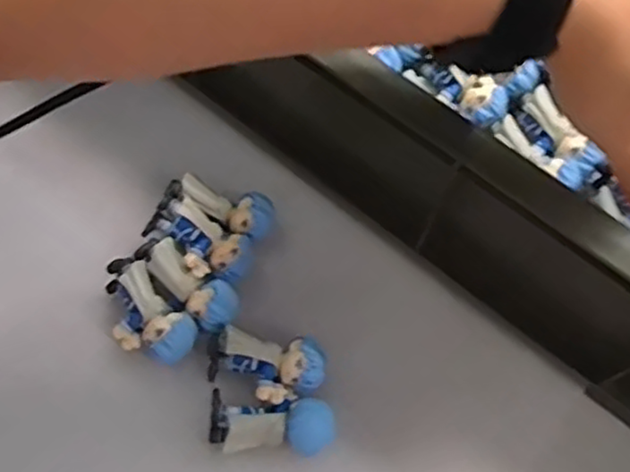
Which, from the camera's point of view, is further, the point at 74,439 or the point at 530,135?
the point at 530,135

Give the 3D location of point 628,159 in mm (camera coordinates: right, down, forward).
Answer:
(120, -29, 275)

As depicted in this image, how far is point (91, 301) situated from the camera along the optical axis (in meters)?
0.40

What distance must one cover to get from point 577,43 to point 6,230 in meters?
0.32

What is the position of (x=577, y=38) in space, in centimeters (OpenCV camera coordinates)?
(8.5, -6.4, 23.3)

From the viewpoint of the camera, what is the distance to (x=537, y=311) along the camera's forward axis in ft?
1.26

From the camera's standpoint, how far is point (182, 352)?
0.37 m

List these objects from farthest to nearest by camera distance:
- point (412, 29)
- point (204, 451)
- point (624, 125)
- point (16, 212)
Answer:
1. point (16, 212)
2. point (204, 451)
3. point (624, 125)
4. point (412, 29)

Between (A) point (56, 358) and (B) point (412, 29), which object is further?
(A) point (56, 358)

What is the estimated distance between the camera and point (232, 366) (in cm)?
37.4

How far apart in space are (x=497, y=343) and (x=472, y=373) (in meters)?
0.02

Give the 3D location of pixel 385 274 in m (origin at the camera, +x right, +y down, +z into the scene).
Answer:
(0.041, 0.023, 0.418)

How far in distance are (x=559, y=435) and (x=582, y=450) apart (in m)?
0.01

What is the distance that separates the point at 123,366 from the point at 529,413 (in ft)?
0.73

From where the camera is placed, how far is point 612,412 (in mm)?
387

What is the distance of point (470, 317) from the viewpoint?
405mm

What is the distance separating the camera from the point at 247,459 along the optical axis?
0.37 meters

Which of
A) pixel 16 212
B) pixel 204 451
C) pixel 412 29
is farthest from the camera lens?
pixel 16 212

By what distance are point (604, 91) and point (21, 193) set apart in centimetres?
31.5

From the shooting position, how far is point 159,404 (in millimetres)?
379

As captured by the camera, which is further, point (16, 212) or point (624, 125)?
point (16, 212)

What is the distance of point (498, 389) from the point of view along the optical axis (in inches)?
15.41

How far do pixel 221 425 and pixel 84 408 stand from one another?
0.08 meters
